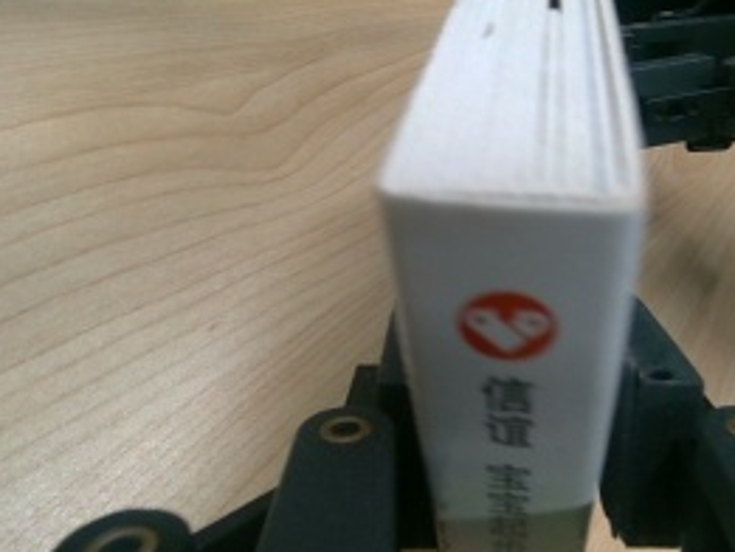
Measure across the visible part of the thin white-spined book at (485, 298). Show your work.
Real size ≈ 2.0 cm
Edges: (398, 298), (629, 298)
Size in pixels = 629 − 398 = 231 px
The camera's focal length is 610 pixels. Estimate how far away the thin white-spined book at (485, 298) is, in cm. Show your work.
Distance = focal length × real size / size in pixels = 610 × 2.0 / 231 = 5.3 cm
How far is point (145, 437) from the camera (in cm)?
12.5
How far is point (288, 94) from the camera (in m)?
0.21
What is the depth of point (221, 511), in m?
0.12
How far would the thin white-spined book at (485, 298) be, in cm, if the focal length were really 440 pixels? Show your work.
Distance = focal length × real size / size in pixels = 440 × 2.0 / 231 = 3.8 cm
